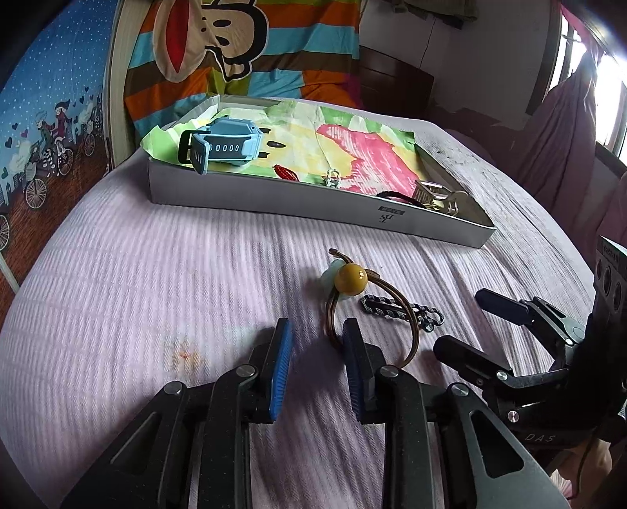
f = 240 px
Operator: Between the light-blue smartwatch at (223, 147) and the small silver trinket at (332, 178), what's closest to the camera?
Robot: light-blue smartwatch
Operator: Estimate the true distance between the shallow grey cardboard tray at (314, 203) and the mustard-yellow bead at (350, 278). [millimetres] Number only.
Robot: 66
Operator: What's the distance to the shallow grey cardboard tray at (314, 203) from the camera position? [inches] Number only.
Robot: 6.4
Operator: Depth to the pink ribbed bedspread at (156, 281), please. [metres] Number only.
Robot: 0.100
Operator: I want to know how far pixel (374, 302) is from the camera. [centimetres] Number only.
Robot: 14.1
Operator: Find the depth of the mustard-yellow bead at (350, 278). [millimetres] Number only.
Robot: 125
